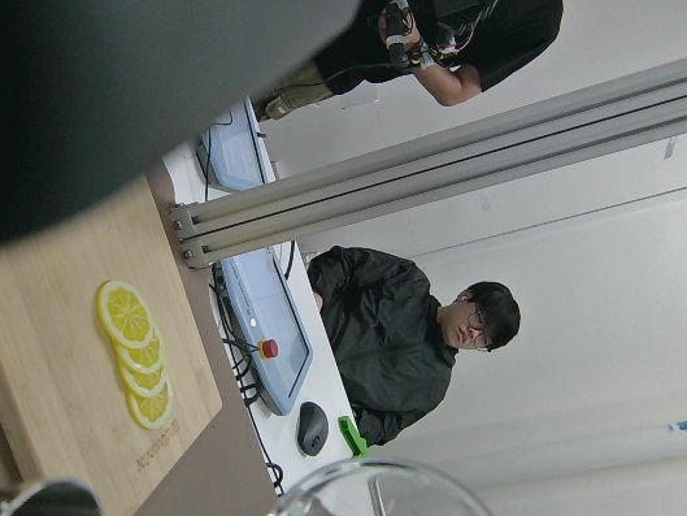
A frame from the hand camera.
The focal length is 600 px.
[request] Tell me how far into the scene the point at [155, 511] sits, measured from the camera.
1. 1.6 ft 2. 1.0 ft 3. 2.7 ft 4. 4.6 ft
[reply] 1
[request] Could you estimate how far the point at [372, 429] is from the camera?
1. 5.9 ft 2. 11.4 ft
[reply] 1
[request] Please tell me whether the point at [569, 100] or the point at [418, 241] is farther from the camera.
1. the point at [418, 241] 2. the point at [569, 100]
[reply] 1
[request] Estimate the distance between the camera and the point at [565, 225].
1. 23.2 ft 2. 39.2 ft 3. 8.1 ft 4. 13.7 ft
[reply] 3
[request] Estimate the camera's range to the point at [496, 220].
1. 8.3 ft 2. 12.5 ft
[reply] 1
